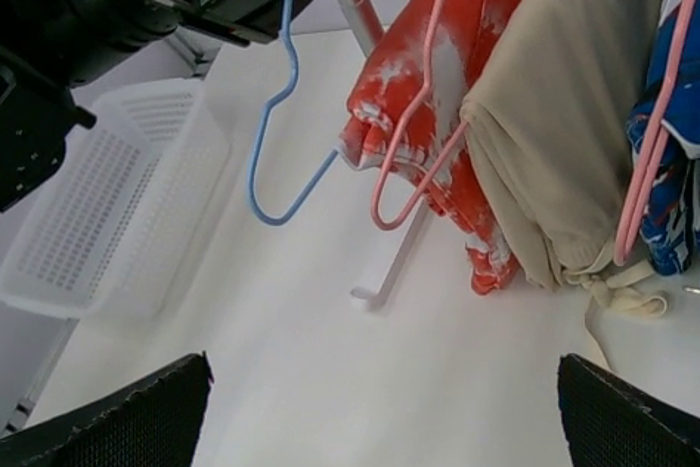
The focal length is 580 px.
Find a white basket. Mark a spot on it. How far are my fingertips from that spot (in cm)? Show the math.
Where the fingertips would meet: pixel (379, 361), depth ≈ 14.9 cm
White basket: pixel (107, 232), depth ≈ 89.0 cm
Forward = object depth − fingertip depth = 89.0 − 14.9 = 74.1 cm
Right of the fingertips ≈ -44.0 cm
Down from the fingertips ≈ -9.7 cm
Total distance = √(forward² + right² + down²) = √(74.1² + (-44.0)² + (-9.7)²) = 86.7 cm
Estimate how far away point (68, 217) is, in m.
0.85
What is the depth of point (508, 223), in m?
0.42
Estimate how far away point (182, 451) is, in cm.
13.1
